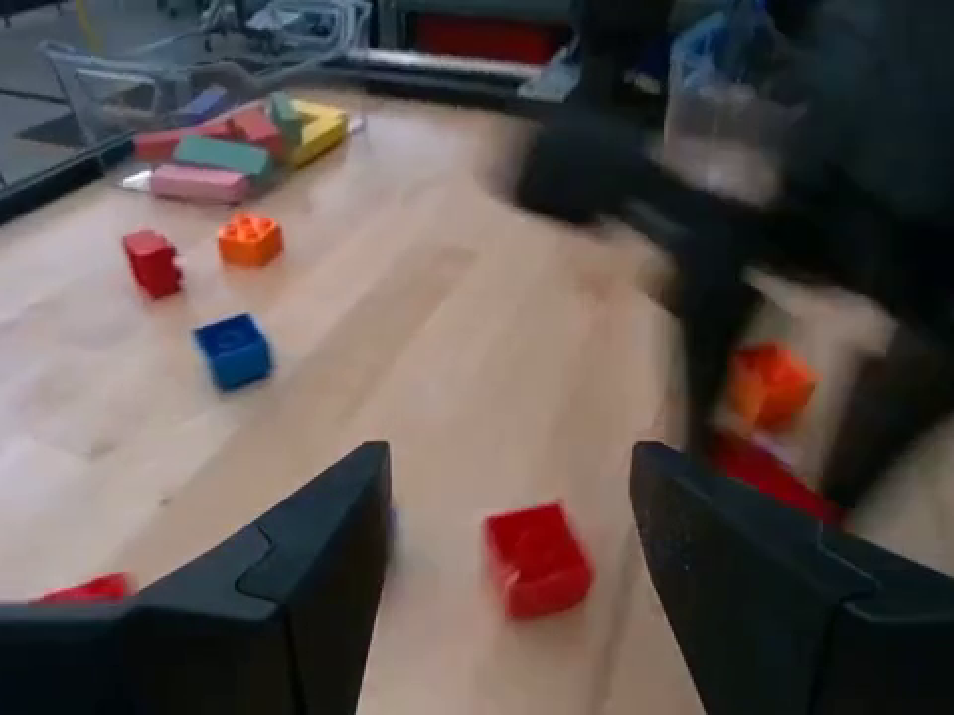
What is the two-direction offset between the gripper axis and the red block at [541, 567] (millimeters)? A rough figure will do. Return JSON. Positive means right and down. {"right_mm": 24, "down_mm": 92}
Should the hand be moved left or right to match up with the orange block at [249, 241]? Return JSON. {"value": "left"}
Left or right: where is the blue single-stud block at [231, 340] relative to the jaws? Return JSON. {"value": "left"}
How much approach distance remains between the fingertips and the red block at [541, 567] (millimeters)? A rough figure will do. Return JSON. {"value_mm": 96}
